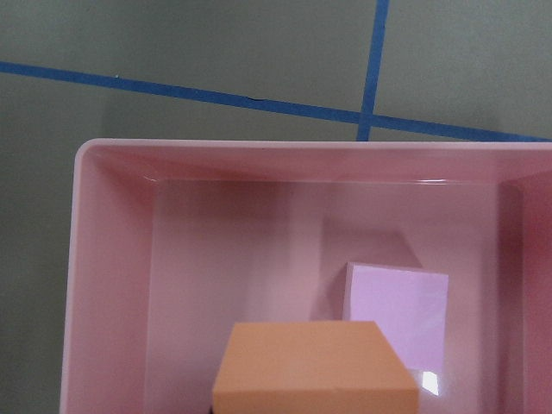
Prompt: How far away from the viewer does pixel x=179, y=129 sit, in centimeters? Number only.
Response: 35.1

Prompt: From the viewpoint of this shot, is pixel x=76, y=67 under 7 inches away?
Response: nope

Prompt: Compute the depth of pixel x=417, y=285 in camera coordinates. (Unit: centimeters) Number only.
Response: 26.2

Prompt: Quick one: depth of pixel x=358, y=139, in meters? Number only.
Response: 0.334

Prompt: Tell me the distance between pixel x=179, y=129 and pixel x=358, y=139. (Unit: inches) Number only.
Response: 6.1

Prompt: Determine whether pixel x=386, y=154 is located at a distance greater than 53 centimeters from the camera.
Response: nope

